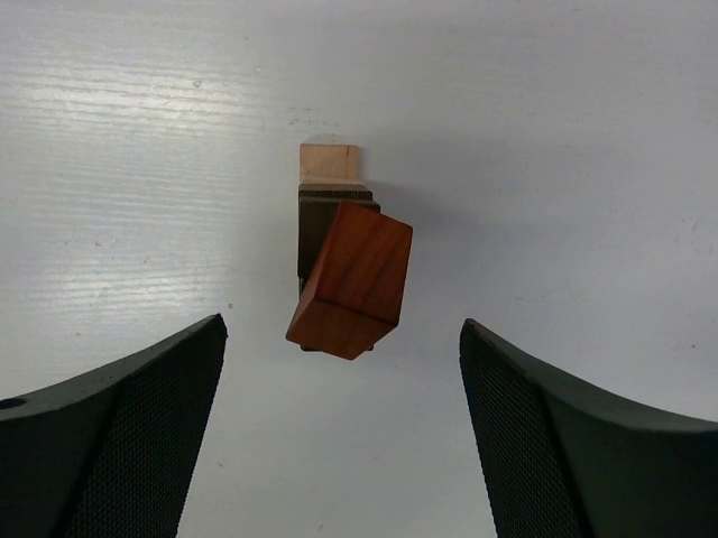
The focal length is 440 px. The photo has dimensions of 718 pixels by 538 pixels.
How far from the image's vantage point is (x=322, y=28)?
0.724 ft

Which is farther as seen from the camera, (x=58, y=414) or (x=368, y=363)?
(x=368, y=363)

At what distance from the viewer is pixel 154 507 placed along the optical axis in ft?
0.327

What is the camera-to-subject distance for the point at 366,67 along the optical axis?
22.8cm

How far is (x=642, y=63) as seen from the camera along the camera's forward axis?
0.797 feet

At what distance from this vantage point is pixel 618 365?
0.299 meters

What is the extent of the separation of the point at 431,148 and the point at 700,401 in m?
0.275

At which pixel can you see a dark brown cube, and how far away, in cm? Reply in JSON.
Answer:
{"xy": [319, 219], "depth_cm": 16.2}

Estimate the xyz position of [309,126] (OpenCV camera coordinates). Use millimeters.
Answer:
(-26, -78, 233)

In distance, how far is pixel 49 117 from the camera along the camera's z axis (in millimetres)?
219

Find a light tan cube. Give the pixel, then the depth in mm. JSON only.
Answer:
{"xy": [329, 163], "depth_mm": 225}

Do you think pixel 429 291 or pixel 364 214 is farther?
pixel 429 291

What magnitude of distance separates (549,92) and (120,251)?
25.3 centimetres

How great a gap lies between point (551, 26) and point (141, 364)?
25.4 cm

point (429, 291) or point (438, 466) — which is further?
point (438, 466)

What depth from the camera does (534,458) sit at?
0.085 m

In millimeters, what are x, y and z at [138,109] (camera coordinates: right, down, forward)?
(-112, -83, 222)

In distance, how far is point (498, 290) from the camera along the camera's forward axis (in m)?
0.273

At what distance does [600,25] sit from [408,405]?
0.815 ft
